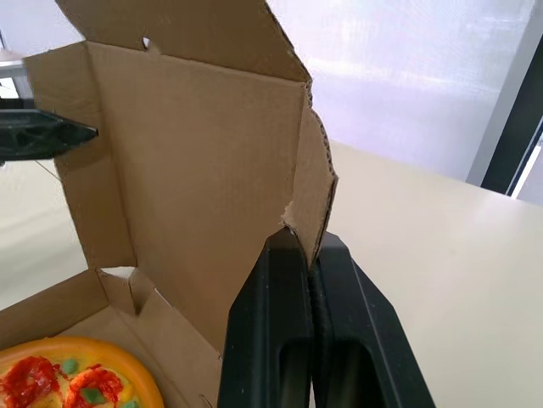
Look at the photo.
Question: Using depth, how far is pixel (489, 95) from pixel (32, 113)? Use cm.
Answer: Just about 70.5 cm.

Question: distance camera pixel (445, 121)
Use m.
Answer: Roughly 0.687 m from the viewpoint.

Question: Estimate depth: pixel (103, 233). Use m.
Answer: 0.257 m.

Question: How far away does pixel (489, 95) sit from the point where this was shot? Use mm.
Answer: 615 mm.

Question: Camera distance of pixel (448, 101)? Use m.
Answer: Estimated at 0.666 m.

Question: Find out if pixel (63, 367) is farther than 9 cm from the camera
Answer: Yes.

